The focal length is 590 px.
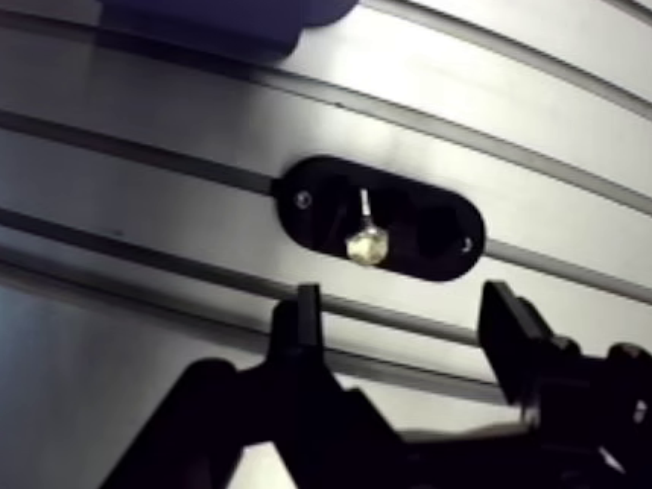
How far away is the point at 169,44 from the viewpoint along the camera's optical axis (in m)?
0.255

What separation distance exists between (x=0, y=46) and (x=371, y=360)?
0.830 ft

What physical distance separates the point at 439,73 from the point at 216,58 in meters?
0.106

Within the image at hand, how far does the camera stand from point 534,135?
0.279 m

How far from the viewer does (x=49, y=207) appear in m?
0.269

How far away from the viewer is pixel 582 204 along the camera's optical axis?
291 millimetres

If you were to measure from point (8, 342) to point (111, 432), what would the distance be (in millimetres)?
75

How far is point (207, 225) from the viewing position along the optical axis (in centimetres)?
27.8

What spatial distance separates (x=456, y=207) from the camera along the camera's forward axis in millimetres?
278

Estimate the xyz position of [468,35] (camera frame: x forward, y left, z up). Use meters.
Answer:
(0.268, -0.071, 0.102)

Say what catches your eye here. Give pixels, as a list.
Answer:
- black oval plate (321,220)
- small screw (467,243)

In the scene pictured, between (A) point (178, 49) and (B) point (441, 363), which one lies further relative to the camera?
(B) point (441, 363)

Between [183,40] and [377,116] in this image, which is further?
[377,116]

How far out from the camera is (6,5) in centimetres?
23.9

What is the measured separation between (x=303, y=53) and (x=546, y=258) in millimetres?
169

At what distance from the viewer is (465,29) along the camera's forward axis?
267mm

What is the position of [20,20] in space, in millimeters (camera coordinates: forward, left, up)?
(245, 150, 112)
